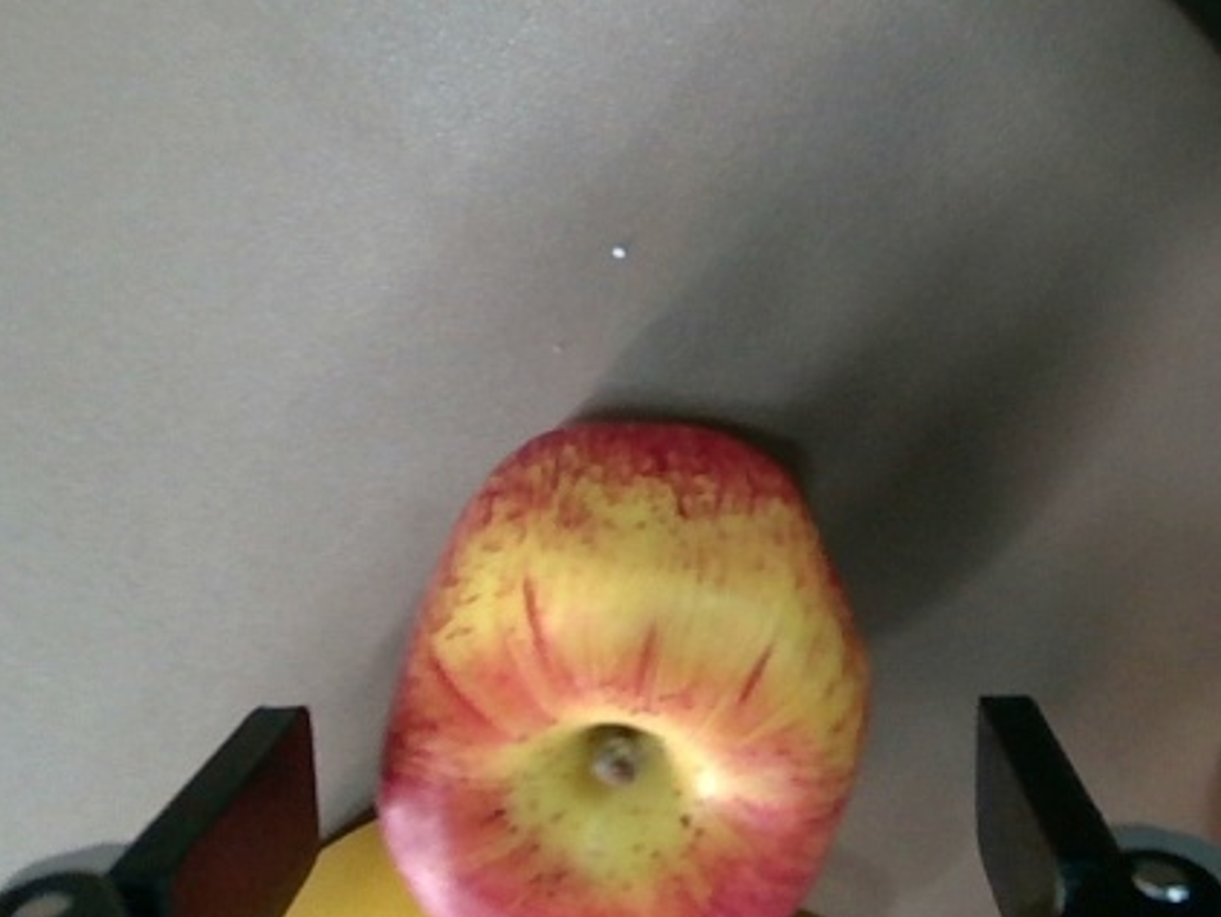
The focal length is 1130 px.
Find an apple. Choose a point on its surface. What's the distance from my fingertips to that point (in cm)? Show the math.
Where the fingertips would meet: at (653, 725), depth: about 16.4 cm
Apple: at (623, 640), depth: about 13.8 cm
Forward = object depth - fingertip depth = 13.8 - 16.4 = -2.6 cm
Right of the fingertips: about -0.2 cm
Down from the fingertips: about -2.1 cm
Total distance = sqrt(forward^2 + right^2 + down^2) = sqrt((-2.6)^2 + (-0.2)^2 + (-2.1)^2) = 3.3 cm
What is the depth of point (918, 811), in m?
0.210
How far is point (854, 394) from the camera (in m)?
0.199
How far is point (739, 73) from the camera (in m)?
0.191
